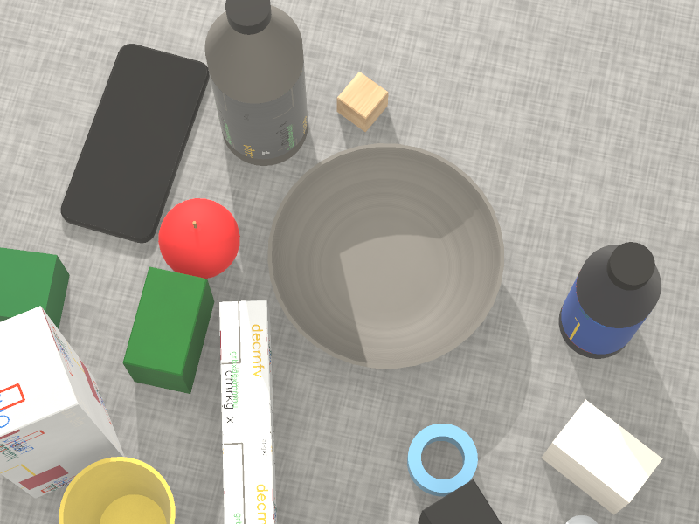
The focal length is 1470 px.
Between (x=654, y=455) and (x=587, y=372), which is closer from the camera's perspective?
(x=654, y=455)

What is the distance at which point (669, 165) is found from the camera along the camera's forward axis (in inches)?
45.71

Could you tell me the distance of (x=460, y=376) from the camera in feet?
3.64

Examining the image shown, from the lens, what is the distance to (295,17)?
47.22 inches

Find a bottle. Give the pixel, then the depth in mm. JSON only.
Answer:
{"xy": [258, 81], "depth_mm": 1018}

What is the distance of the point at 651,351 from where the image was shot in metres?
1.12

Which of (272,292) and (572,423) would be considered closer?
(572,423)

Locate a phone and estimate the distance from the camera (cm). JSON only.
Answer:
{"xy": [135, 143], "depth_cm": 115.8}

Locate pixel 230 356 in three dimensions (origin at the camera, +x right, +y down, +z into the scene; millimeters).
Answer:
(-87, 69, 1068)

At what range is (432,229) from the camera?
3.742 feet

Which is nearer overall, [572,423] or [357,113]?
[572,423]

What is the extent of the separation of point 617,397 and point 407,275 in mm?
183

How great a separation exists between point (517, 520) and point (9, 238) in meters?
0.44

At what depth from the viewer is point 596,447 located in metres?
1.03

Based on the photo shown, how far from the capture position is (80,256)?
1.14m

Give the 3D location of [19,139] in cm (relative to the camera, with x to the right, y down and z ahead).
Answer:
(-26.2, -9.7, 116.8)

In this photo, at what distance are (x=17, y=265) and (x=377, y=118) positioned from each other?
0.30 m

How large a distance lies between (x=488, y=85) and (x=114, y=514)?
0.45 m

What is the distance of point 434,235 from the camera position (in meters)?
1.14
